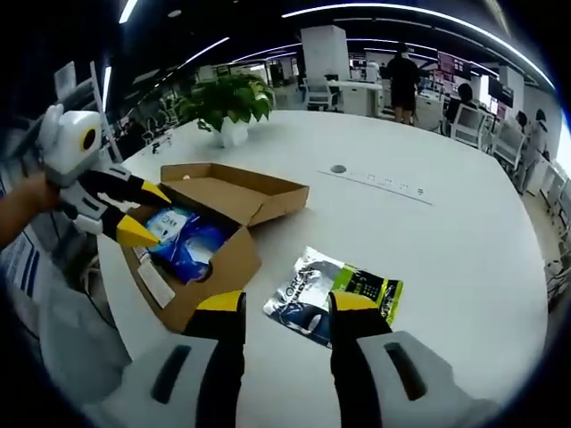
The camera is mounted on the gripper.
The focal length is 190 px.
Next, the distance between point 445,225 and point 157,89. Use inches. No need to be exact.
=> That's roughly 285 inches.
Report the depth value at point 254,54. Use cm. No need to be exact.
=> It's roughly 445 centimeters from the lens.
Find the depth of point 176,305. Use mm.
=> Around 154 millimeters.
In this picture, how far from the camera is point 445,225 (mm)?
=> Somewhere near 270 millimeters.
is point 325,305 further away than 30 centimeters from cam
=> no
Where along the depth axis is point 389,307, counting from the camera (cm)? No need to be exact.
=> Close to 19 centimeters.
